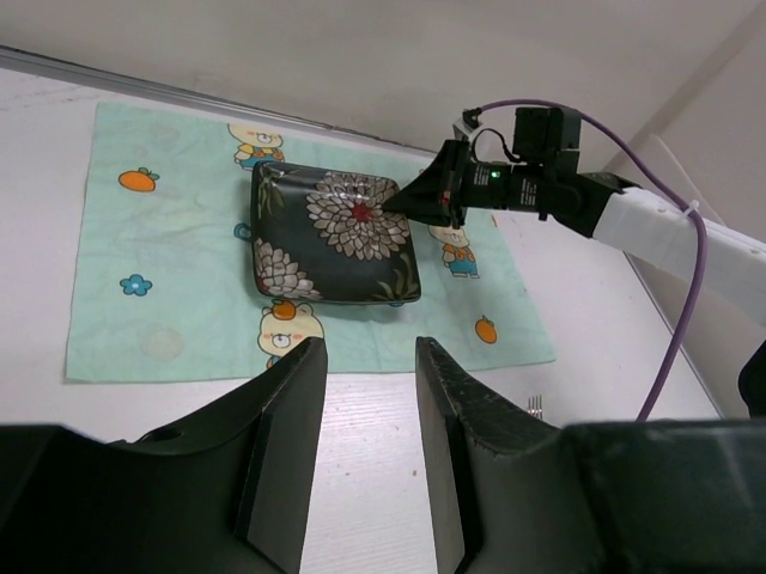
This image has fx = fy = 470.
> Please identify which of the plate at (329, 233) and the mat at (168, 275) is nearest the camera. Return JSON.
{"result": "mat"}
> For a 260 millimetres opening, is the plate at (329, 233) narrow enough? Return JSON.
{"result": true}
